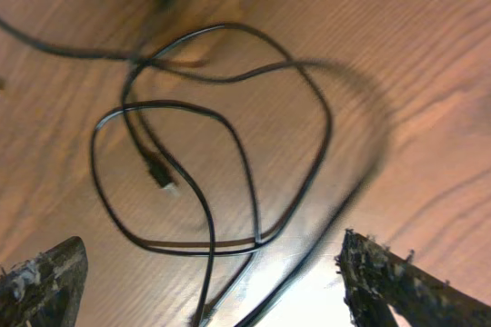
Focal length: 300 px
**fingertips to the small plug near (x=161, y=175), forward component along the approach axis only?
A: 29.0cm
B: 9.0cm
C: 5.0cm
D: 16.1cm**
D

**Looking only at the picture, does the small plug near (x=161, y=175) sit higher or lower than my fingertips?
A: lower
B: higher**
B

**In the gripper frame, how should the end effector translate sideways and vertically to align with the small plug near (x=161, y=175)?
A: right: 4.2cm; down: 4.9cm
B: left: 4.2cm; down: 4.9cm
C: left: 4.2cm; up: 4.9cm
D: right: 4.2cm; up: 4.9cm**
B

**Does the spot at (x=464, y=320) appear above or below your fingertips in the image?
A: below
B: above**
A

